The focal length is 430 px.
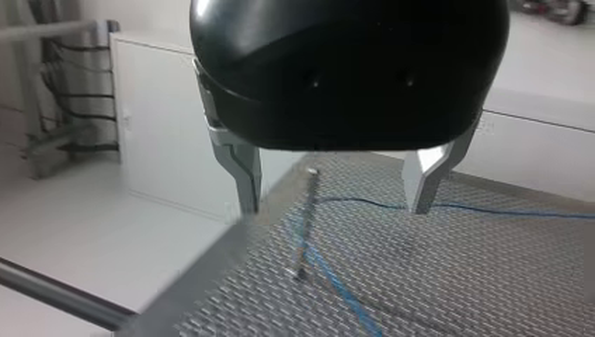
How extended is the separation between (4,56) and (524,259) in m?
2.374

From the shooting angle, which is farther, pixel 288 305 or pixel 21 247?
pixel 21 247

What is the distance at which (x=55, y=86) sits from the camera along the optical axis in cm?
193.4

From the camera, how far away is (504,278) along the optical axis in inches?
23.68

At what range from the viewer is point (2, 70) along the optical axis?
2.104 m

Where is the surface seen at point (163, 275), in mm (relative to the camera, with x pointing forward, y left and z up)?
(1490, 484, -328)

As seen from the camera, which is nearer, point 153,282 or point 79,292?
point 79,292

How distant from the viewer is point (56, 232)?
163.3 cm

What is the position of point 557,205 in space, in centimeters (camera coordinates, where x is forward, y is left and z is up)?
(82.2, -49.0, -4.6)

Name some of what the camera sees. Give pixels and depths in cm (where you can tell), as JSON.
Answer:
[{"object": "cable", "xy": [337, 280]}, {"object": "upright post", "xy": [305, 222], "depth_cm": 51.4}]

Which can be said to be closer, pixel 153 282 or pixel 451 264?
pixel 451 264

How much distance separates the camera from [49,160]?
198.9 cm

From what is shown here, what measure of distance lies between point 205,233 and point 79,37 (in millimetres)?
1048

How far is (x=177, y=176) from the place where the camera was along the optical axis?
179.7 centimetres

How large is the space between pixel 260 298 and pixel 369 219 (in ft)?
0.853

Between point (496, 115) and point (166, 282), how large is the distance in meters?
1.189

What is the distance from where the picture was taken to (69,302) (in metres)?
0.510

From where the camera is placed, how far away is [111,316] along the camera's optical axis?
19.60 inches
